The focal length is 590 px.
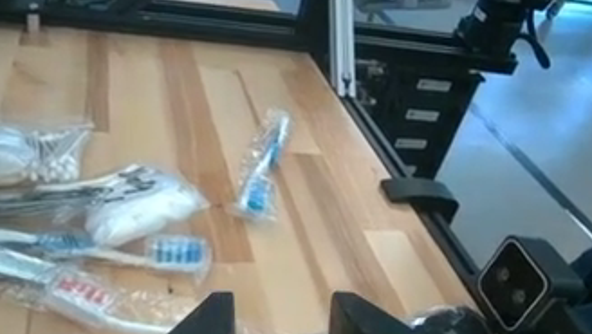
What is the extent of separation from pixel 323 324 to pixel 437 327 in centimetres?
7.2

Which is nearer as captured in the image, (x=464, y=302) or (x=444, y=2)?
(x=464, y=302)

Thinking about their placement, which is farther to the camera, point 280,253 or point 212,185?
point 212,185

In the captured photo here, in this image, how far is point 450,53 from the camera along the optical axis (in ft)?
2.506

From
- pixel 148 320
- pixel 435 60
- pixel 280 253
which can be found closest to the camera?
pixel 148 320

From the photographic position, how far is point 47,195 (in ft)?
1.192

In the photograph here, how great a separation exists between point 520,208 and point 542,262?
2056 millimetres

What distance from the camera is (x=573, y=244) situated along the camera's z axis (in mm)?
2130

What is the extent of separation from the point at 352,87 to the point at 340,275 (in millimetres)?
295

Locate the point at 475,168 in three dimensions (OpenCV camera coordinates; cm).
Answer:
(72.8, 1.3, 248.5)

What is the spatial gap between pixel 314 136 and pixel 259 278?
0.207m

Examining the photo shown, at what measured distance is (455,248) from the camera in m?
0.440

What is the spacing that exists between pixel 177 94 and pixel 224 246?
0.217 meters

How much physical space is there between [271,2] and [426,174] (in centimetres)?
32.1

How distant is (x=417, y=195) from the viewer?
47.5 centimetres

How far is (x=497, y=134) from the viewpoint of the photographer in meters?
2.825

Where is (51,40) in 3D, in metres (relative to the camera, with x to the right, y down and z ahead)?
(-0.251, -0.129, 0.588)

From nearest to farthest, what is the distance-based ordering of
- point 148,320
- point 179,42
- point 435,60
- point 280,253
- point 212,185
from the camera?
point 148,320 → point 280,253 → point 212,185 → point 179,42 → point 435,60

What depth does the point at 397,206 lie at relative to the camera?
471 mm

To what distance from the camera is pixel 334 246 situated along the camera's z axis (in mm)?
408

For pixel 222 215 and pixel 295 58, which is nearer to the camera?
pixel 222 215

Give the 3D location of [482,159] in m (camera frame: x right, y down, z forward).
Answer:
(0.780, -0.025, 2.565)

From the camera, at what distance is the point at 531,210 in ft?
7.497
